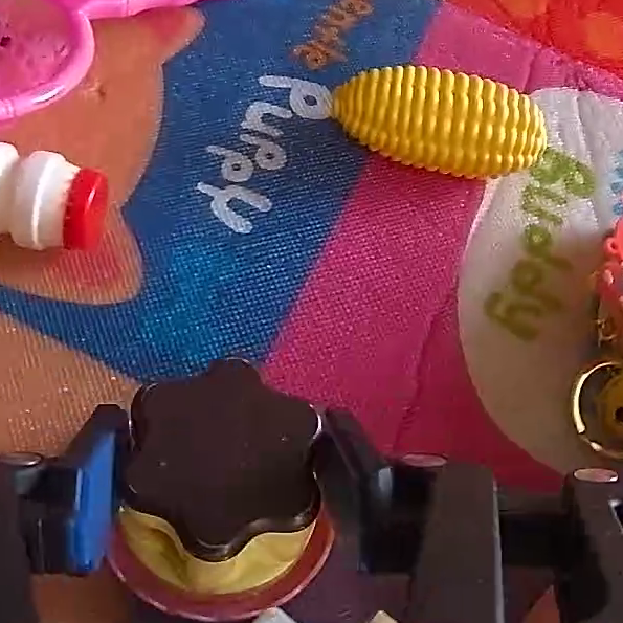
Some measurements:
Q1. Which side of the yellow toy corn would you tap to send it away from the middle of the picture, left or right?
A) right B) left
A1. B) left

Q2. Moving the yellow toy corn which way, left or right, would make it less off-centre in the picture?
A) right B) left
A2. B) left

